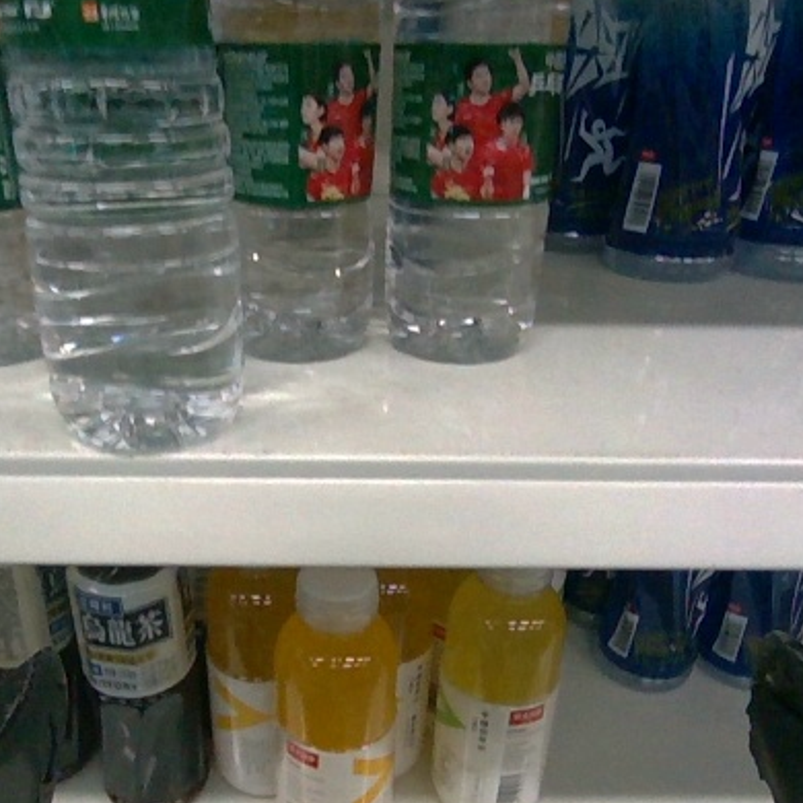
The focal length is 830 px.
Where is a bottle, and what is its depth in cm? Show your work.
Location: (338, 651)
Opposite edges: (278, 719), (394, 719)
Span in pixels = 394 - 278 = 116 px
Actual span ≈ 5.8 cm
Distance from the camera = focal length × actual span / span in pixels = 830 × 5.8 / 116 = 41.5 cm
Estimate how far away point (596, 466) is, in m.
0.266
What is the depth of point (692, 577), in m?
0.558
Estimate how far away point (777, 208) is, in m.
0.442
